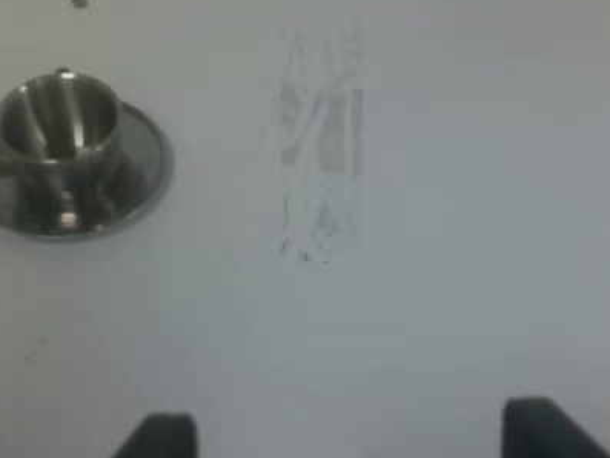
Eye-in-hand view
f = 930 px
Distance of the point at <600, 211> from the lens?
19.1 inches
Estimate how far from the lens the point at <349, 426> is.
15.9 inches
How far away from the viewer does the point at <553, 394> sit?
16.5 inches
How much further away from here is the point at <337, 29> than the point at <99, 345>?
5.4 inches
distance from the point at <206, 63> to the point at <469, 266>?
7.6 inches
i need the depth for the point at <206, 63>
21.0 inches
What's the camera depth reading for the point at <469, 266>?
18.0 inches
